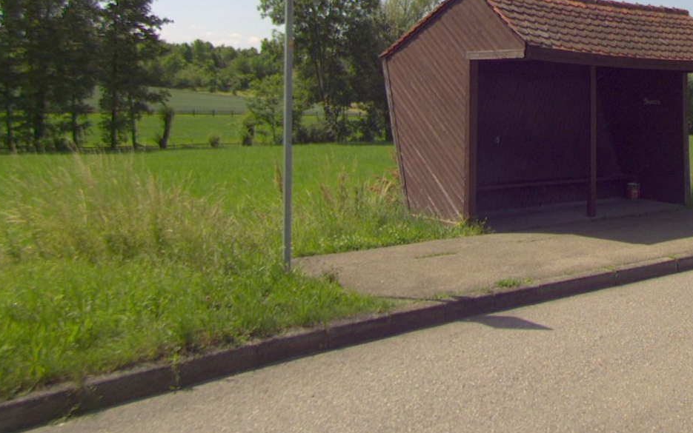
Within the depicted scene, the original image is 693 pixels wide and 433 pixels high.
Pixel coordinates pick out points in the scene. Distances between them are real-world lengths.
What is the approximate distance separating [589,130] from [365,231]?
566 centimetres

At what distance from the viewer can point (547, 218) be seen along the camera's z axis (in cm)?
1000

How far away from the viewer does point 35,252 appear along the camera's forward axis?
6.43 m

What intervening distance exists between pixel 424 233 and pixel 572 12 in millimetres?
3480

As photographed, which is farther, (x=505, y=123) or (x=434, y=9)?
(x=505, y=123)

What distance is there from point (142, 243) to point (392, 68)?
4938 millimetres

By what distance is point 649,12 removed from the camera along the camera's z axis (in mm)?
10314

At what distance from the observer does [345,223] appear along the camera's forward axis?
29.3 ft

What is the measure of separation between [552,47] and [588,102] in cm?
475

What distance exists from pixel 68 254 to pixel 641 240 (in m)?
5.68

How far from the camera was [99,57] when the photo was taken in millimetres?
66136

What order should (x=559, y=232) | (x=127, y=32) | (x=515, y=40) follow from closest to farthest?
1. (x=515, y=40)
2. (x=559, y=232)
3. (x=127, y=32)

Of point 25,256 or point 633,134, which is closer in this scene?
point 25,256

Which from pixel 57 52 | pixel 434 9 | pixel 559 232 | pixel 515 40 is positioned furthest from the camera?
pixel 57 52

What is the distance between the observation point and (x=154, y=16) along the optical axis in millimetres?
69710

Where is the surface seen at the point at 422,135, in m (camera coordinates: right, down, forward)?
(1.03, -1.05, 9.95)

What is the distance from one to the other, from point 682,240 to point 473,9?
12.0ft

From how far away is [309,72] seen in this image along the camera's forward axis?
75054mm

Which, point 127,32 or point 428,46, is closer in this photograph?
point 428,46

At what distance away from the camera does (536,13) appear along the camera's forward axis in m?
8.71

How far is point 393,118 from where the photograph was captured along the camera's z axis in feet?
34.3

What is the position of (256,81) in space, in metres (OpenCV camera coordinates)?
(-8.88, -13.13, 75.59)

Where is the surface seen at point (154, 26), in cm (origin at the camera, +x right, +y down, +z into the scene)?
(-1700, -1656, 6896)
